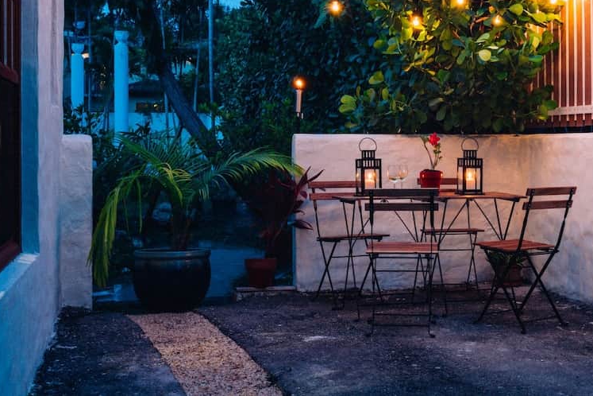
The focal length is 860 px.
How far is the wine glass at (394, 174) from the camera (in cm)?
666.4
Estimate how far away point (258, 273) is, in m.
7.37
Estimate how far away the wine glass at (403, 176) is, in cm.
666.8
